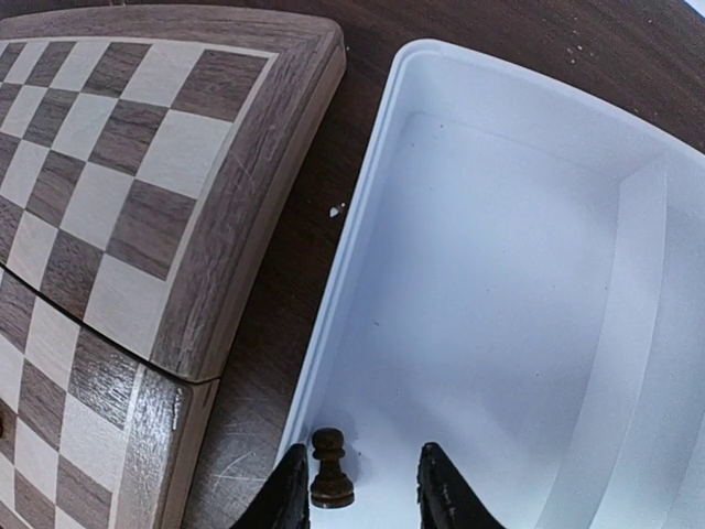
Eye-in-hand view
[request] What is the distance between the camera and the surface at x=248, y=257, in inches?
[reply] around 4.8in
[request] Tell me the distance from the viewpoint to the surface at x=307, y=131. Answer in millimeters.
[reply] around 135mm
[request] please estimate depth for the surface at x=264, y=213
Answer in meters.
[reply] around 0.124m
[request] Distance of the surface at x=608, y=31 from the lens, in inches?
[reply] around 5.9in
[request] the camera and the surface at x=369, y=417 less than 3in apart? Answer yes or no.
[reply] no
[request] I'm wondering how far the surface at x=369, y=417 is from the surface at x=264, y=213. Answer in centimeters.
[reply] around 8.0cm
